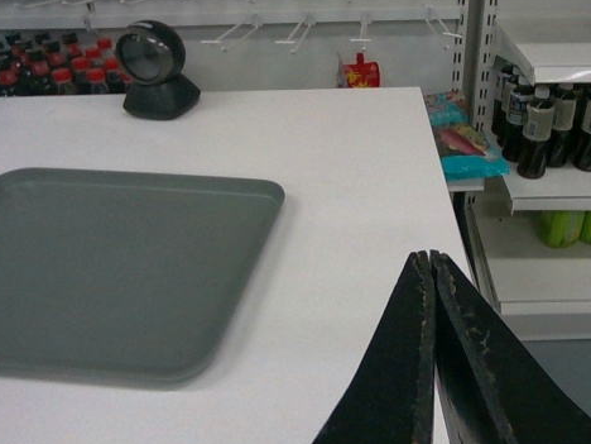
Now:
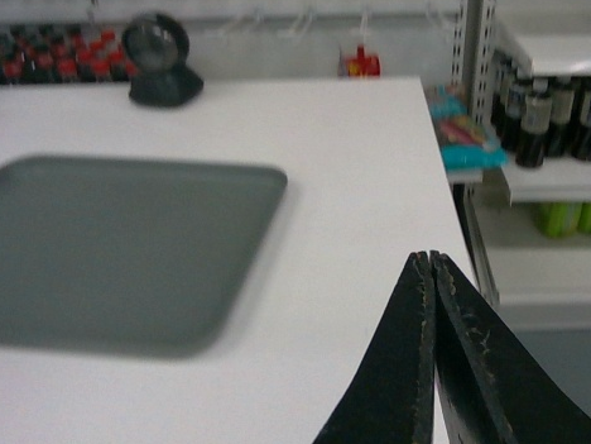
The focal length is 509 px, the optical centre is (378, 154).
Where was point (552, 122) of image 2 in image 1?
[554, 130]
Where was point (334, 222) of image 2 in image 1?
[332, 237]
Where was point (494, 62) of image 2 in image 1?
[495, 69]
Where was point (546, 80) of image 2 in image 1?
[548, 87]
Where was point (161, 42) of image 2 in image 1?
[155, 51]
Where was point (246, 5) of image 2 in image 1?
[245, 12]
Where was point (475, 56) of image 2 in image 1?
[476, 63]
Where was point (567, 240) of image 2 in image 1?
[569, 250]
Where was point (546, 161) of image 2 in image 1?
[547, 170]
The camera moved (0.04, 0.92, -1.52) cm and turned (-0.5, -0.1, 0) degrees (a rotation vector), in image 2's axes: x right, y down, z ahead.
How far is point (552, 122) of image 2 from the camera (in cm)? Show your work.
In image 1: (554, 130)
Lens distortion: small
Corrected for the turn = (554, 130) rotated by (0.5, 0.1, 0) degrees = (555, 126)
Shift in y = 126 - 122 = 4 px, too small to triangulate
Depth ≈ 112.2 cm
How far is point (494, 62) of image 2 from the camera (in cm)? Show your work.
In image 1: (495, 69)
Lens distortion: small
Corrected for the turn = (495, 69) rotated by (0.5, 0.1, 0) degrees = (496, 64)
Shift in x = 496 - 494 = 2 px, too small to triangulate
Depth ≈ 126.8 cm
